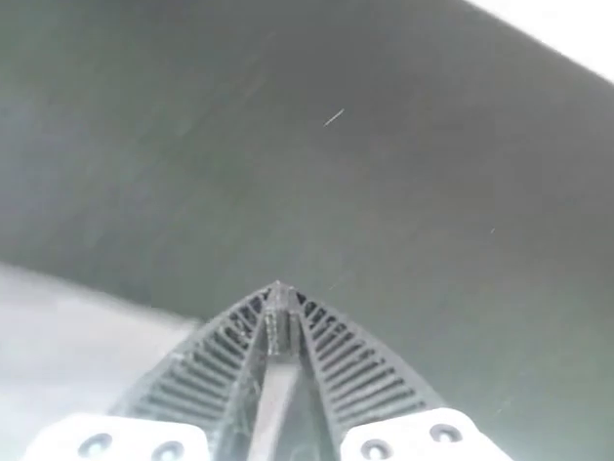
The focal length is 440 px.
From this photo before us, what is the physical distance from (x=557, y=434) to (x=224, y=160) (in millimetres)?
189

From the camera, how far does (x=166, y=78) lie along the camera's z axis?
214 millimetres

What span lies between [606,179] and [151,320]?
0.740 ft

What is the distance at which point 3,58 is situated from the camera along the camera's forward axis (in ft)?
0.693

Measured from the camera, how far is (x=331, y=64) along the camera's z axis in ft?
0.732

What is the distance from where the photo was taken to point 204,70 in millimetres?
217

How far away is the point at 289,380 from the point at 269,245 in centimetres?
5.8

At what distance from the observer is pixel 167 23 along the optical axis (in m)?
0.222

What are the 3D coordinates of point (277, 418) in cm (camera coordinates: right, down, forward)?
(-1.2, 7.5, 17.7)

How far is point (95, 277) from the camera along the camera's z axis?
18.8 cm

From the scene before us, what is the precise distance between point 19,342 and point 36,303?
16 millimetres

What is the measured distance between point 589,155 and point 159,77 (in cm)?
21.7

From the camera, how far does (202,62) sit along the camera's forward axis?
0.716 ft

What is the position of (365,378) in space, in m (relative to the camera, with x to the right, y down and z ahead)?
(0.012, 0.031, 0.093)

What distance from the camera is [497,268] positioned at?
0.659 ft

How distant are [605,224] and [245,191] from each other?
0.174 metres

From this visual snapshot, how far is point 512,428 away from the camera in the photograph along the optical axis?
0.184m

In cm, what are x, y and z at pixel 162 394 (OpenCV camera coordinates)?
(-2.8, 3.2, 8.8)
